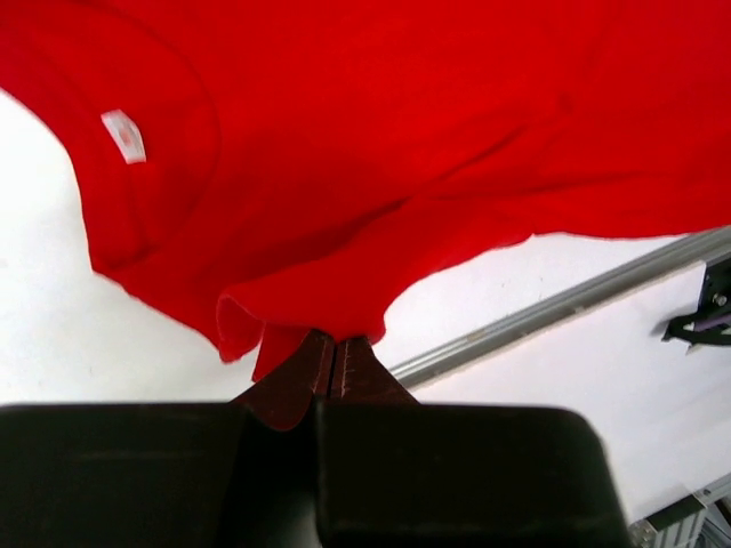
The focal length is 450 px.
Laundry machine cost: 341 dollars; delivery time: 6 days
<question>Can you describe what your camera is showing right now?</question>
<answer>My dark gripper is at the bottom of the view, pinching part of a bright red piece of fabric spread over a white surface, with a silvery metal strip running diagonally on the right.</answer>
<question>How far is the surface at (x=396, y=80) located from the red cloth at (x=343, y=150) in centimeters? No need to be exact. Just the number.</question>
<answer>5</answer>
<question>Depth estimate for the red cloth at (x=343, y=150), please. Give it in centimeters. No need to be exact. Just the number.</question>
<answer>28</answer>
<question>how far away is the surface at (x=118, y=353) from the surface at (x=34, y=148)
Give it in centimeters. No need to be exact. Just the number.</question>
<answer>14</answer>
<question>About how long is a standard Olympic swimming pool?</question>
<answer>An Olympic swimming pool is 50 meters long.</answer>
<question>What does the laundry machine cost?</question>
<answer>341 dollars</answer>
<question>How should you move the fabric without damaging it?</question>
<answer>Keep a gentle but firm grip and lift it slowly so it doesn't snag or stretch.</answer>
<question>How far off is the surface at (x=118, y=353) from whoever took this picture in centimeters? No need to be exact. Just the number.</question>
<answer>31</answer>
